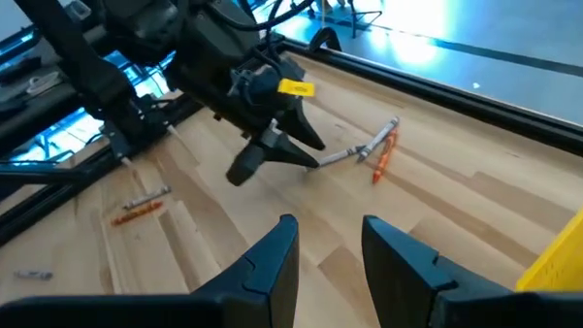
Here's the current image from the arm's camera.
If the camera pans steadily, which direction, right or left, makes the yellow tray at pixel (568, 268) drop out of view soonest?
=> left
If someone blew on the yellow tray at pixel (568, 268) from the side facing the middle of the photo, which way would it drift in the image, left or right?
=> right
